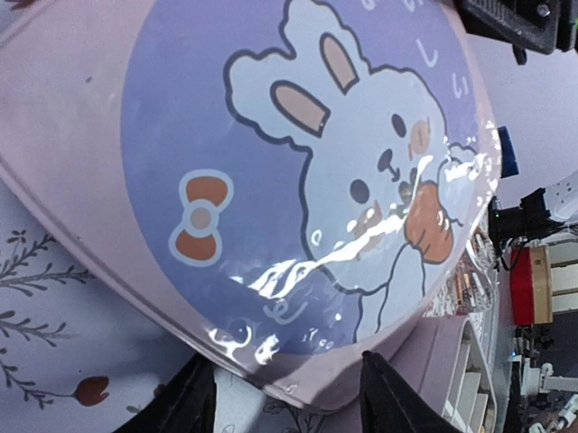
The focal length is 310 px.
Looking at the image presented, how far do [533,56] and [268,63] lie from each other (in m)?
0.694

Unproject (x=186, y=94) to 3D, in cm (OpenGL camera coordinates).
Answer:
(-2.5, 2.9, -7.0)

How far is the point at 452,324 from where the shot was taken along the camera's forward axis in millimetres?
131

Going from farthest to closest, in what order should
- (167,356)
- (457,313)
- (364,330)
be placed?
(457,313) → (364,330) → (167,356)

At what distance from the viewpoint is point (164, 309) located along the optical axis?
2.98 inches

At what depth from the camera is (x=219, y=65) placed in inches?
2.85

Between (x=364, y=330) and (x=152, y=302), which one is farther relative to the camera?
(x=364, y=330)

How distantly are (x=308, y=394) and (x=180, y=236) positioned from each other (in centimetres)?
8.1

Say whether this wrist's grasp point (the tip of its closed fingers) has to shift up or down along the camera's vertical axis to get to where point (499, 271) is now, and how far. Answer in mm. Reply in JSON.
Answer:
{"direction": "down", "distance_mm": 75}

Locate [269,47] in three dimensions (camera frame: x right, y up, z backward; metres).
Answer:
(-0.005, 0.046, -0.077)

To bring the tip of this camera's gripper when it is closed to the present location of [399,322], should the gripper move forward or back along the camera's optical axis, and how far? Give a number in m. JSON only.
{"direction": "forward", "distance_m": 0.033}

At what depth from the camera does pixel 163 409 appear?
5.9cm

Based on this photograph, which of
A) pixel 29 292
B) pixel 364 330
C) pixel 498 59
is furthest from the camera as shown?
pixel 498 59

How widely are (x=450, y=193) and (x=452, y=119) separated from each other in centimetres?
3.4

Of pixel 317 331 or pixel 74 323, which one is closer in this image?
pixel 74 323

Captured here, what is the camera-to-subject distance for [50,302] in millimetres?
67

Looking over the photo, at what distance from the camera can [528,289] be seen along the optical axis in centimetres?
65.1

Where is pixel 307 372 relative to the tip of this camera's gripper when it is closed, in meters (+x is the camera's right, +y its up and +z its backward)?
(0.007, -0.007, -0.009)

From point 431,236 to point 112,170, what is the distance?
0.399ft

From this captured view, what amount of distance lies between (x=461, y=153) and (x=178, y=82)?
0.404 ft

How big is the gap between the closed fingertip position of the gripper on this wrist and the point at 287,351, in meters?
0.006

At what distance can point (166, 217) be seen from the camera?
74mm

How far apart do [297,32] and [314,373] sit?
0.383 ft

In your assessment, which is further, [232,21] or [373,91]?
[373,91]

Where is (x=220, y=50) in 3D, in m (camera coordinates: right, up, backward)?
(-0.017, 0.042, -0.072)

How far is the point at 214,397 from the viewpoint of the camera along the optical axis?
92 mm

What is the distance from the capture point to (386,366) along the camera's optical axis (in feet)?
0.261
